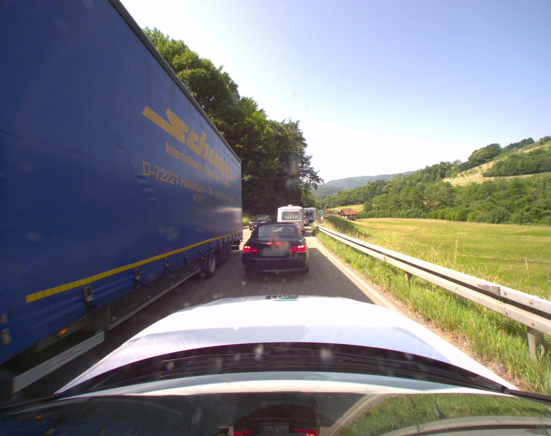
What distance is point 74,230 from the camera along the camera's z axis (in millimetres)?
1806

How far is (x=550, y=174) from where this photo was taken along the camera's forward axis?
68.6 m

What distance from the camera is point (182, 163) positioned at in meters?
3.84

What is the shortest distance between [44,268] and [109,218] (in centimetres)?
62

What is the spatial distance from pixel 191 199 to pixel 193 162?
796mm

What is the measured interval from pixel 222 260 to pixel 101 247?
4.51 metres

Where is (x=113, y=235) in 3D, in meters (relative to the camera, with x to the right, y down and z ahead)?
(-1.78, 0.20, 2.21)

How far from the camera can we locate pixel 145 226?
8.94 ft

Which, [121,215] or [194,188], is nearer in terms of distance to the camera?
[121,215]

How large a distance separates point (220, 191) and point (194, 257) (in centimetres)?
247

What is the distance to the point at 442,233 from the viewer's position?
53.5 meters

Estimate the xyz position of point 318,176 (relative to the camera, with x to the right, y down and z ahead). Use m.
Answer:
(12.87, -13.09, 67.92)

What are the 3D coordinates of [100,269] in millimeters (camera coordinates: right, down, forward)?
(-1819, 529, 2096)

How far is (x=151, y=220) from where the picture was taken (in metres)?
2.87

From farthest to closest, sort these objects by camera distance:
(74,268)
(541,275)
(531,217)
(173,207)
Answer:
(531,217) > (541,275) > (173,207) > (74,268)

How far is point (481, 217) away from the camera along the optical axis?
254ft

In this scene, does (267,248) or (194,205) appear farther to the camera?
(267,248)

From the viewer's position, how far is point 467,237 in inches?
1739

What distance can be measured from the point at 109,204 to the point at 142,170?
2.25ft

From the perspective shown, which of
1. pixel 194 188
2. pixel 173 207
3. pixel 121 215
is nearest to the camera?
pixel 121 215

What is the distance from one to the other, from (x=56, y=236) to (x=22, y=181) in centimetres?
57

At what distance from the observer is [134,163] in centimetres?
255

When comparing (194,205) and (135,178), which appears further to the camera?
(194,205)
